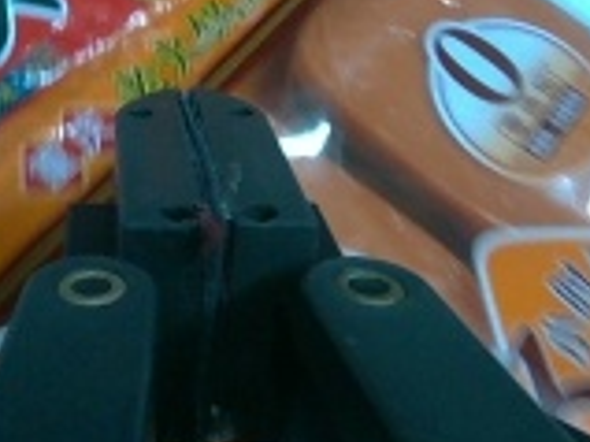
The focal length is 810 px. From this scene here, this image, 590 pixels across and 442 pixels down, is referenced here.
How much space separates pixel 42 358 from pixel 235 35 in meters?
0.104

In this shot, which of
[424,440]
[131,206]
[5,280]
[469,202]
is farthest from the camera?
[469,202]

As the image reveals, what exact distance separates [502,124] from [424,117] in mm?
15

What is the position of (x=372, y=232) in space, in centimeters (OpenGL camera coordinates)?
(1.2, -0.2, -13.8)

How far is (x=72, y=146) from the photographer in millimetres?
138

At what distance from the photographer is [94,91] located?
143 mm

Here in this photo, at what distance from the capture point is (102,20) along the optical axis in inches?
5.82

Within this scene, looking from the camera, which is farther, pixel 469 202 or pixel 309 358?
pixel 469 202

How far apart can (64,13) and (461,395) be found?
11.0 cm

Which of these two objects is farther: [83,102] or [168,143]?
[83,102]

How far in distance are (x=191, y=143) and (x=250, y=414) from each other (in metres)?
0.033

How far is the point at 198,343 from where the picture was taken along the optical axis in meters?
0.083

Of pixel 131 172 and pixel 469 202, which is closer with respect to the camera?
pixel 131 172

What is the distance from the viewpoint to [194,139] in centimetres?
9.9

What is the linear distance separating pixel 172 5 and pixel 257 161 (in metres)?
0.072

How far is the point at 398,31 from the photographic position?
15.9 centimetres

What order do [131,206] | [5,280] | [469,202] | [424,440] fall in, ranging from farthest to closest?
[469,202] > [5,280] > [131,206] > [424,440]

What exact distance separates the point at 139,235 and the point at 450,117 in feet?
0.289

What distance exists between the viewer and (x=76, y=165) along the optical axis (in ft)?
0.445

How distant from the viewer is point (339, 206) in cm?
13.8

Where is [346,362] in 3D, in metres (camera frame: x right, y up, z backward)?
(0.004, -0.011, -0.068)

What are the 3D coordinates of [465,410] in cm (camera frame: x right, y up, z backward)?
(1.2, -1.3, -6.4)

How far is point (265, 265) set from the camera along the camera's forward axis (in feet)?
0.272
